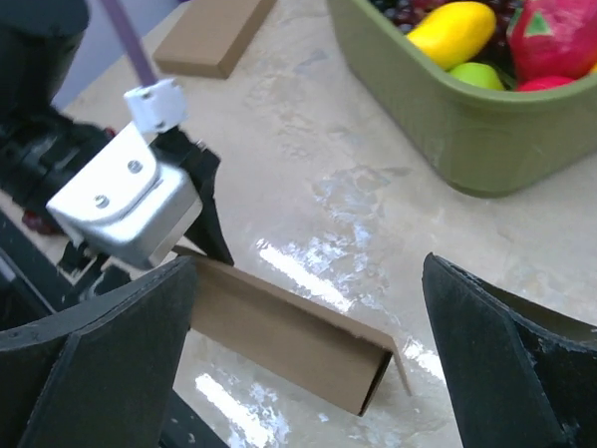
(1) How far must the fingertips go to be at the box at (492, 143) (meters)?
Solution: 0.236
